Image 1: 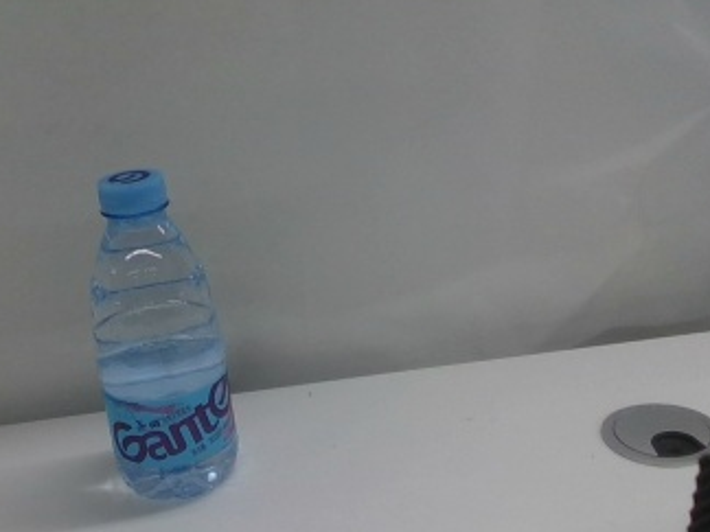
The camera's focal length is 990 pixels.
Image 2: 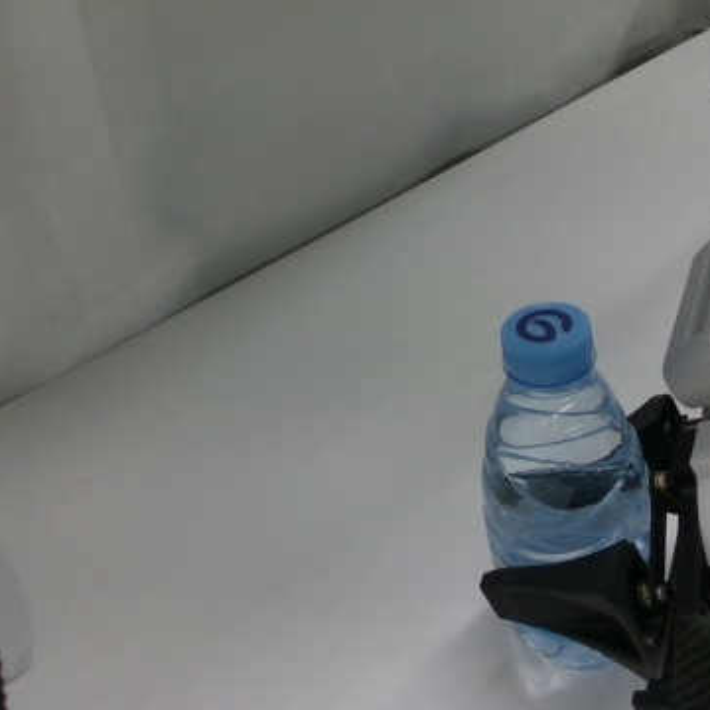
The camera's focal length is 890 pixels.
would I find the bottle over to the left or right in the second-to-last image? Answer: left
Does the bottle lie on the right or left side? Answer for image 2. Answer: right
